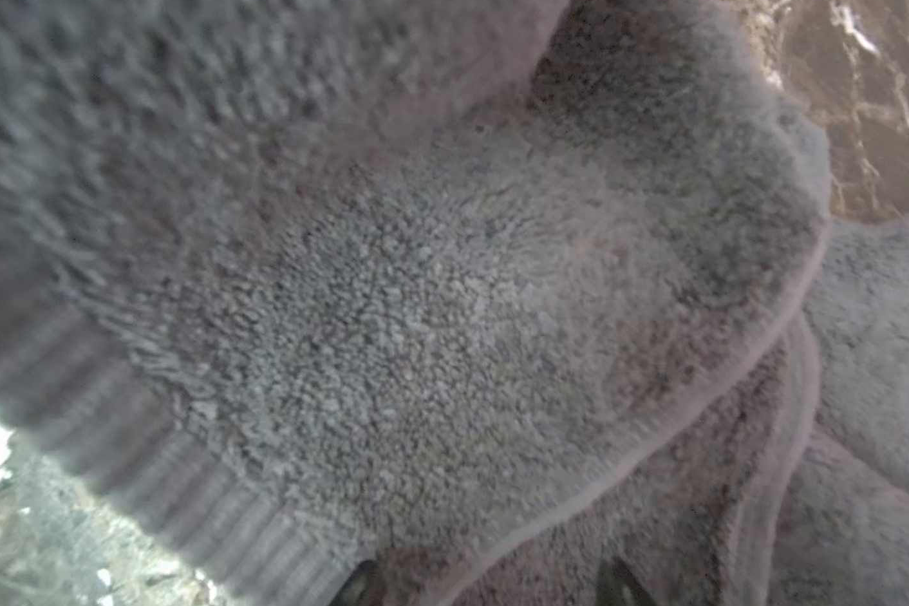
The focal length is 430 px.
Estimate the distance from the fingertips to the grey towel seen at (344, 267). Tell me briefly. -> Roughly 0.074 meters.
